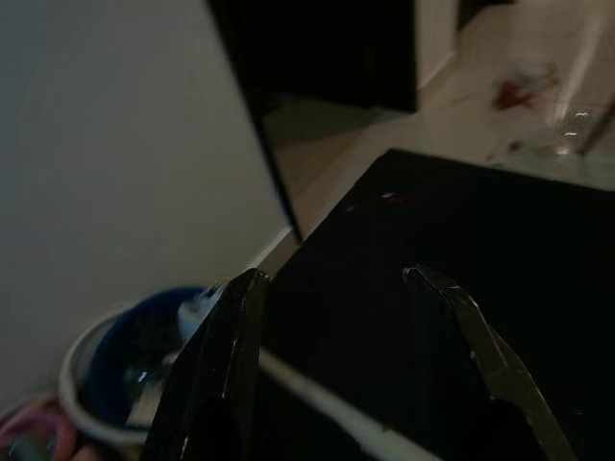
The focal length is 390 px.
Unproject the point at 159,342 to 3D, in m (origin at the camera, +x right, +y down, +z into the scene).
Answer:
(-0.273, 0.204, 0.713)

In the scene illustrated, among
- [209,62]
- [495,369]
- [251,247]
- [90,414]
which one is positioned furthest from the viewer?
[251,247]

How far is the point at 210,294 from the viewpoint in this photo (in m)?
0.752

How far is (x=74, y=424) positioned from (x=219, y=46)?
71.1 centimetres

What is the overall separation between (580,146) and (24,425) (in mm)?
1478

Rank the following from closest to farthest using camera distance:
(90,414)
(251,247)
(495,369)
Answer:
(495,369) < (90,414) < (251,247)

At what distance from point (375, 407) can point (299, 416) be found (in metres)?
0.161

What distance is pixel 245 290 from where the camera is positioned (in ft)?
0.302

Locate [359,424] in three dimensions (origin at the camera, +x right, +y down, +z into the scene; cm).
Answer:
(9.9, 39.5, 79.5)

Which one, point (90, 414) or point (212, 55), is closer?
point (90, 414)

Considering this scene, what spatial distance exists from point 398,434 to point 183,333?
1.508 feet

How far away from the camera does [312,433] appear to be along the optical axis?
802 mm

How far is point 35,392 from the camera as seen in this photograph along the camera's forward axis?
2.178ft

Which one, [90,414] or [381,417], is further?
[381,417]

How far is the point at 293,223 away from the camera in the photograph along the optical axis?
1116 mm

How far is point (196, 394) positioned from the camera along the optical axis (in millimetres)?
67

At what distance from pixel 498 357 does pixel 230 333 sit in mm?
50

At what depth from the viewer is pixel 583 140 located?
3.891ft

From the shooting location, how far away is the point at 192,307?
0.737m

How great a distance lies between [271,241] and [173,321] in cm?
37.8

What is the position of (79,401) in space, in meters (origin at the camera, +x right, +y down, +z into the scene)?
(-0.365, 0.272, 0.619)

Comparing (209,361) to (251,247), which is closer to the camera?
(209,361)

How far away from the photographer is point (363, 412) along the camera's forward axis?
80.9 centimetres
